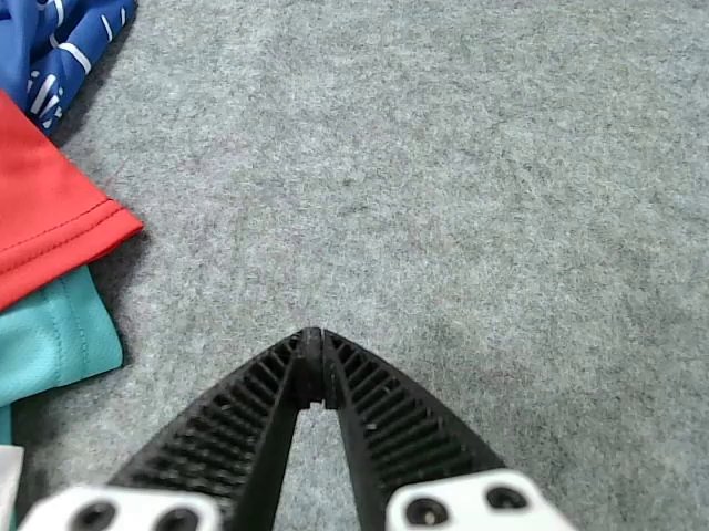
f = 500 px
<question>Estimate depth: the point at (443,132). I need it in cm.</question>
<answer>~21.0 cm.</answer>
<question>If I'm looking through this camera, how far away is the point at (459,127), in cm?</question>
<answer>~21.0 cm.</answer>
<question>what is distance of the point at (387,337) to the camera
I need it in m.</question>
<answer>~0.174 m.</answer>
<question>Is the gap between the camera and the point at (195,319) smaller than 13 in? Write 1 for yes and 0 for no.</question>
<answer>1</answer>
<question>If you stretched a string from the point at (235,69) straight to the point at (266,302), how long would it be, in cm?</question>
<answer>~11.8 cm.</answer>
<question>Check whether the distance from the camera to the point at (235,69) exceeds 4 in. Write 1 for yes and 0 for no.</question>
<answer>1</answer>
